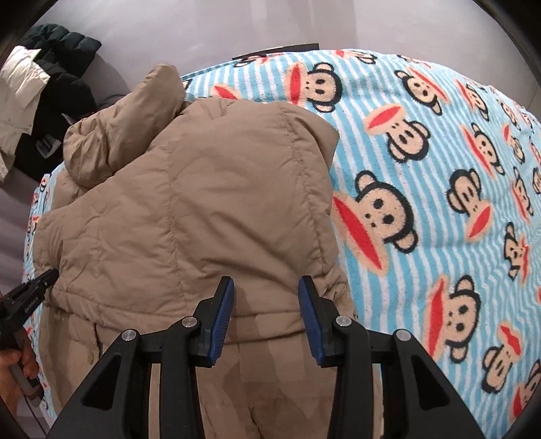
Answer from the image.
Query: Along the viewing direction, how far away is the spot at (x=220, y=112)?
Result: 18.2 centimetres
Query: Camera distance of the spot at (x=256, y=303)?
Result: 12.6 centimetres
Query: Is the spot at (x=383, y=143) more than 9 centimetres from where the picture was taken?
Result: Yep
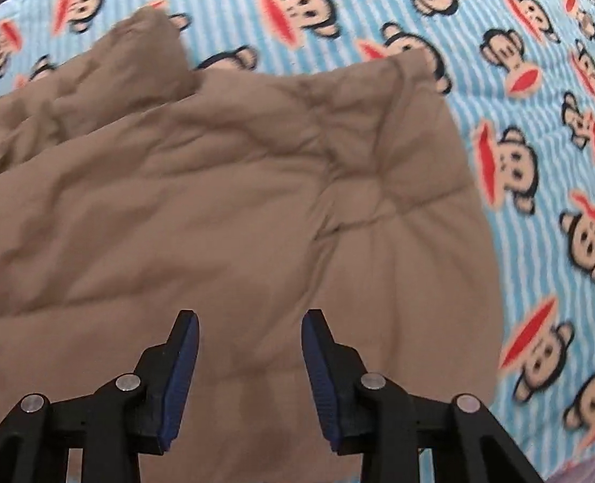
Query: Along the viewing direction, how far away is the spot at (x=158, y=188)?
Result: 18.4 centimetres
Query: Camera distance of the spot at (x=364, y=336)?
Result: 18.6 centimetres
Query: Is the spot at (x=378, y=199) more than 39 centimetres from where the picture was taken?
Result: Nope
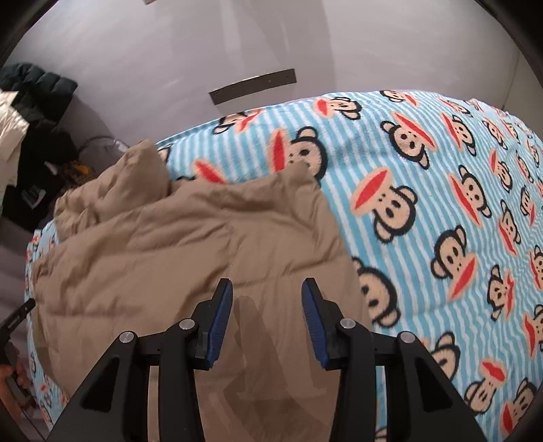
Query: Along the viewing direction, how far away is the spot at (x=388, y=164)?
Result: 20.9 centimetres
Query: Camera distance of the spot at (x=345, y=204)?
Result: 20.6 centimetres
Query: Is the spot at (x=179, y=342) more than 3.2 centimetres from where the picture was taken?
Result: Yep
